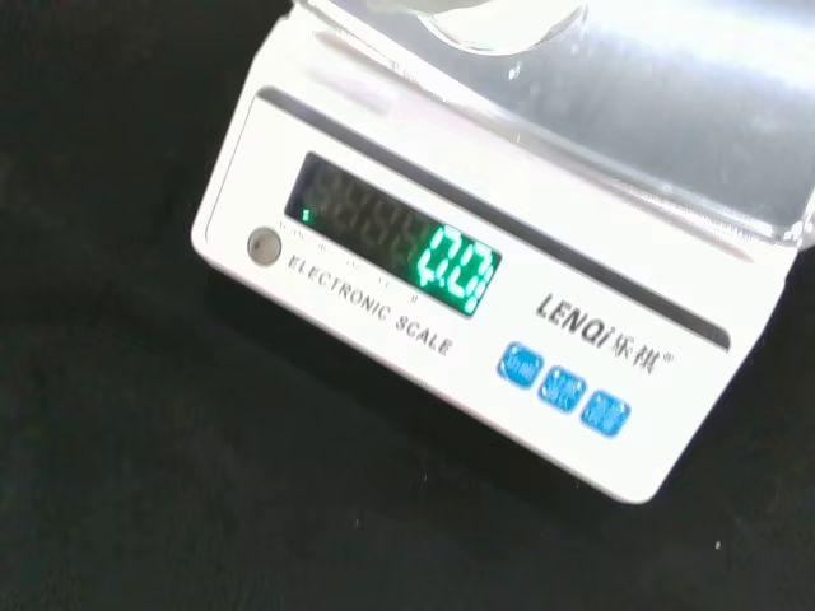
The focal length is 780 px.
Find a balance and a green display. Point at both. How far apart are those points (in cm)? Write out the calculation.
Balance: at (544, 209), depth ≈ 25.6 cm
Green display: at (414, 247), depth ≈ 26.9 cm
Gap in the image plane ≈ 4.4 cm
Depth gap = 26.9 - 25.6 = 1.3 cm
Total distance = √(gap in the image plane² + depth gap²) = √(4.4² + 1.3²) = 4.6 cm
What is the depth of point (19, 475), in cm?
29.6
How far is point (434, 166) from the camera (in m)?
0.26
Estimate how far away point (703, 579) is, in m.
0.28
